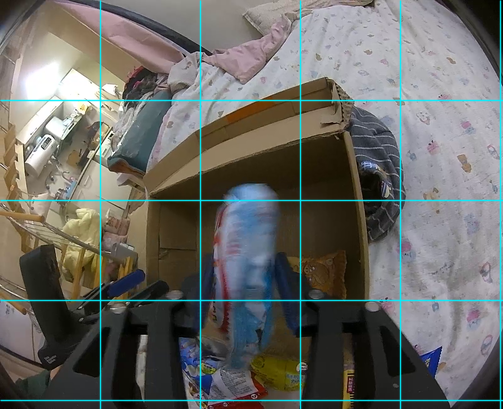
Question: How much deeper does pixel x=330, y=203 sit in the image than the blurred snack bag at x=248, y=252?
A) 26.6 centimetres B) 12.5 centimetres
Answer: B) 12.5 centimetres

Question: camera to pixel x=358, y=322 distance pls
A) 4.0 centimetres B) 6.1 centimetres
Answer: B) 6.1 centimetres

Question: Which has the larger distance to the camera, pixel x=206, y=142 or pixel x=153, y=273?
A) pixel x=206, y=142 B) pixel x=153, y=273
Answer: A) pixel x=206, y=142

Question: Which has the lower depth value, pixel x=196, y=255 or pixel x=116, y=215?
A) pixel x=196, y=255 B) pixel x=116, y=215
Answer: A) pixel x=196, y=255

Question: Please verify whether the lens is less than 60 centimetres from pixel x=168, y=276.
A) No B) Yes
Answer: B) Yes

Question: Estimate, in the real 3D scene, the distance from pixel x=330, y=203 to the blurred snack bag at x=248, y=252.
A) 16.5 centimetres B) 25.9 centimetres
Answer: A) 16.5 centimetres

